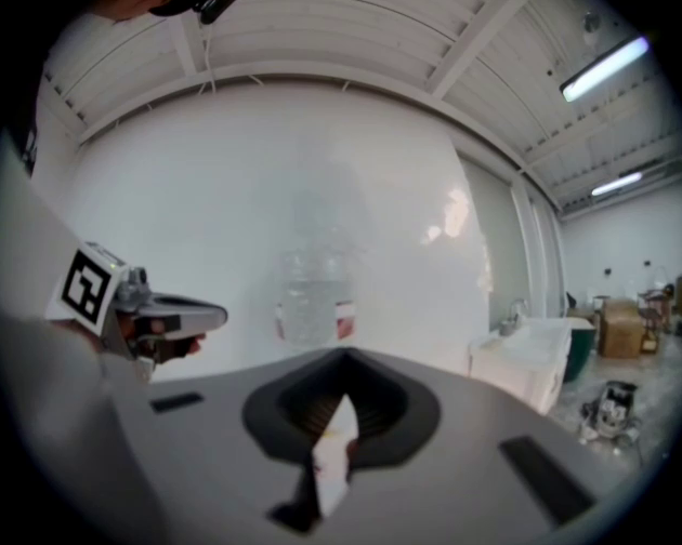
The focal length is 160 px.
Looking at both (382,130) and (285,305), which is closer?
(285,305)

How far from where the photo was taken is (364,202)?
75.0 cm

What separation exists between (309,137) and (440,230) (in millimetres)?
914

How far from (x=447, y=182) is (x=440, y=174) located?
7.6 centimetres

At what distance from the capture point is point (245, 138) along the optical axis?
0.655 meters

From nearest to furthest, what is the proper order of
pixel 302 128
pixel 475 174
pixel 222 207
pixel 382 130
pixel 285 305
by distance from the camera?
1. pixel 285 305
2. pixel 222 207
3. pixel 302 128
4. pixel 382 130
5. pixel 475 174

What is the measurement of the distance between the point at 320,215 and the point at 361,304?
1.412 ft

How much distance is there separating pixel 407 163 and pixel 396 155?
8.7 cm

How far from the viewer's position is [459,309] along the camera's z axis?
0.815 m

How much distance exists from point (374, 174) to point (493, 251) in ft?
4.416

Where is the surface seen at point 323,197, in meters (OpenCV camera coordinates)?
(-0.084, -0.349, 0.709)

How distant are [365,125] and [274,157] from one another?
633 mm

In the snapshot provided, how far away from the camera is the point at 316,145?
0.734 m

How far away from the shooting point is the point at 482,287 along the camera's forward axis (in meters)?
0.884

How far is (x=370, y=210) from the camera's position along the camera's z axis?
2.471 feet

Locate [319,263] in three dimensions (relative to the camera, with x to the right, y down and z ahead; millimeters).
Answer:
(-57, -25, 434)

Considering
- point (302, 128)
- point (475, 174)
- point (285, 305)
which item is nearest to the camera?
point (285, 305)

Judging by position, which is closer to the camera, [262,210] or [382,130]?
[262,210]

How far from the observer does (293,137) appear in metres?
0.713

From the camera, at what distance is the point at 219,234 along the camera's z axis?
0.596m

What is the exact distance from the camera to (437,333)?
0.765 metres

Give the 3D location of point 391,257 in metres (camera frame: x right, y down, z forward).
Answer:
(0.239, -0.069, 0.748)
